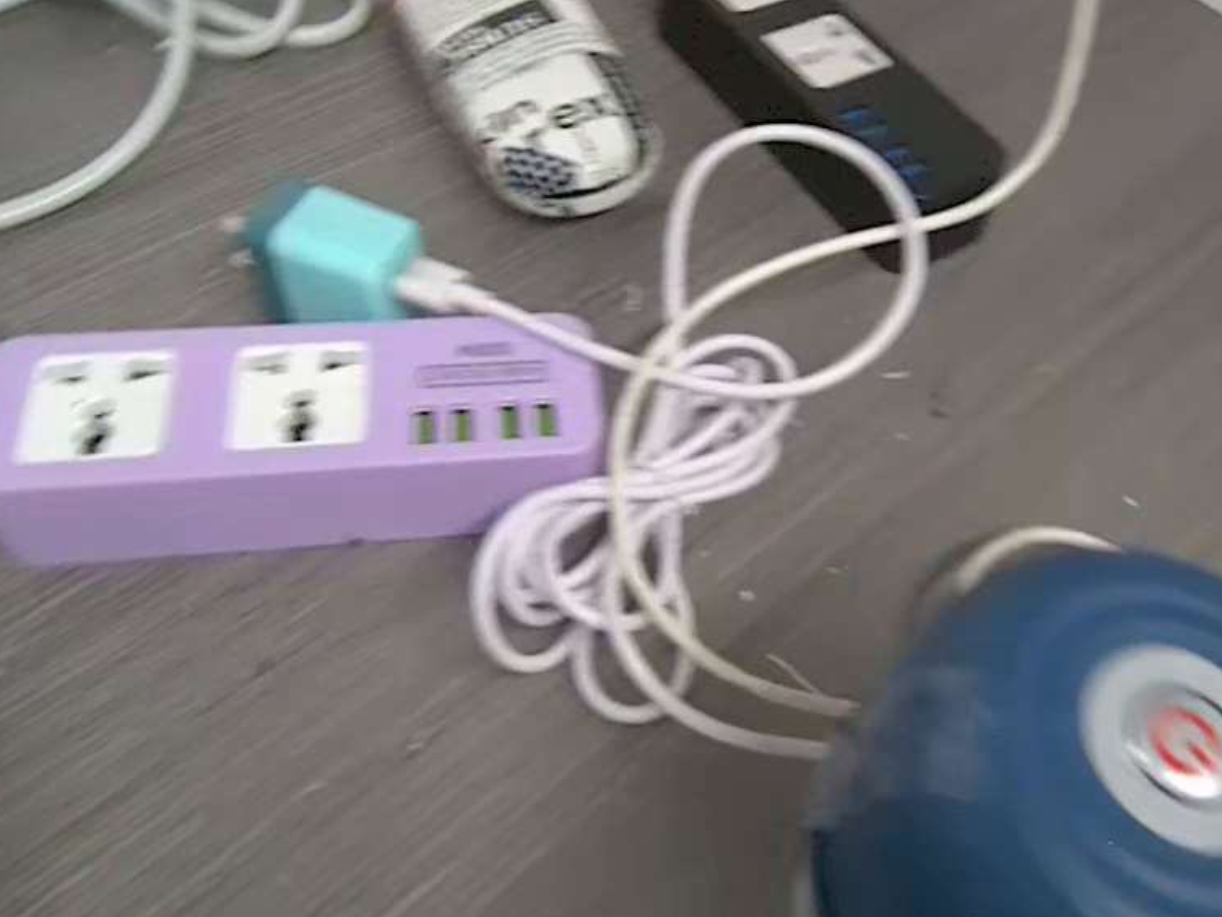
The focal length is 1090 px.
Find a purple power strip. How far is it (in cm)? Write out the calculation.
Pixel: (366, 431)
Opposite edges: (271, 325), (281, 546)
Size in pixels = sqrt((281 - 271)^2 + (546 - 325)^2) = 221 px
Real size: about 5.5 cm
Distance from the camera = focal length * real size / size in pixels = 1090 * 5.5 / 221 = 27.1 cm
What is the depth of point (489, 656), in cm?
28.0
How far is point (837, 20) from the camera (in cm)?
40.7
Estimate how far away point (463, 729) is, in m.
0.268
